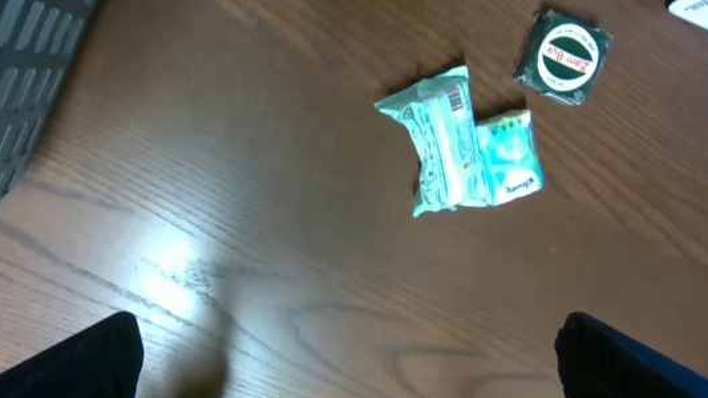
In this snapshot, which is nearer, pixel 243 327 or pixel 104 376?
pixel 104 376

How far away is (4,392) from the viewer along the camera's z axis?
0.060 metres

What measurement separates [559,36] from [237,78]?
27.2 cm

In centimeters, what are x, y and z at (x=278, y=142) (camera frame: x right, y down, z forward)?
(-6.4, -4.8, 36.1)

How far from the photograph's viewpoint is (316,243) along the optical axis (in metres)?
0.388

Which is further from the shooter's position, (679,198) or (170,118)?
(679,198)

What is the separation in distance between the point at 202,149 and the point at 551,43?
30.5cm

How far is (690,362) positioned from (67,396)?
645mm

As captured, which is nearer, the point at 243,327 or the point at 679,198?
the point at 243,327

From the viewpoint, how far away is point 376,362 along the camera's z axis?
1.402 ft

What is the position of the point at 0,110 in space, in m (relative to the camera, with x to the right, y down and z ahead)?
(-0.200, -0.050, 0.236)

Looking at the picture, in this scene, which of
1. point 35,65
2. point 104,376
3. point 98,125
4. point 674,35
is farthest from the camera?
point 674,35

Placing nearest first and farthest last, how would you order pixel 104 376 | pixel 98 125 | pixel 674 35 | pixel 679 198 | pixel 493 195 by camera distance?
pixel 104 376, pixel 98 125, pixel 493 195, pixel 674 35, pixel 679 198

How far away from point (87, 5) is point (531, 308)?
475mm

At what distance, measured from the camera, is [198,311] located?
379mm

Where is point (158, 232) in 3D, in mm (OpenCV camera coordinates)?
(-163, 28, 357)

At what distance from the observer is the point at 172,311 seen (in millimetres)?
374

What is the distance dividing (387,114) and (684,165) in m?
0.327

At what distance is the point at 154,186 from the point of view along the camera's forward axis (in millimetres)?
348

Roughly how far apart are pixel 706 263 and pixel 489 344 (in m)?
0.268

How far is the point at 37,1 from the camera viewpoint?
22.3 cm

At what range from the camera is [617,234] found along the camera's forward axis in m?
0.452

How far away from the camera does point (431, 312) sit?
1.401 ft
